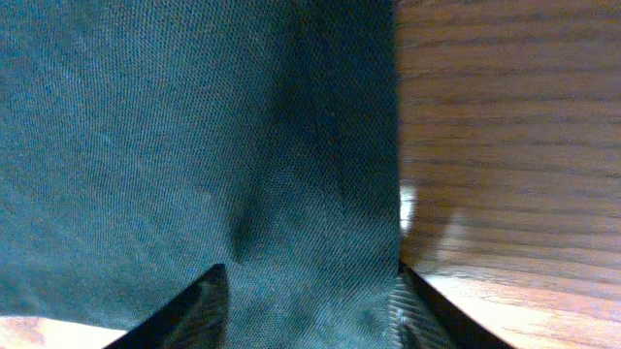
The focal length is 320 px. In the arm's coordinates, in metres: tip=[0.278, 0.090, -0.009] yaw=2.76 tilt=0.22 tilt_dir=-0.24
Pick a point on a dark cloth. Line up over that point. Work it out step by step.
Dark cloth: pixel (199, 111)
Spot straight below the gripper: (309, 279)
Offset right in the image ~ -0.031 m
Offset up in the image ~ 0.051 m
Image right, in the arm's axes = (cos(yaw), sin(yaw)) = (cos(2.76), sin(2.76)) = (-0.928, 0.372)
Image up, in the arm's axes = (-sin(yaw), cos(yaw)) = (-0.372, -0.928)
Move = offset right * image right + offset up * image up = -0.031 * (-0.928, 0.372) + 0.051 * (-0.372, -0.928) = (0.010, -0.059) m
New position = tip + move = (0.278, 0.090) + (0.010, -0.059) = (0.288, 0.031) m
Distance to move = sqrt(0.010**2 + (-0.059)**2) = 0.060 m
Lined up already (within 0.02 m)? 0.060 >= 0.02, so no
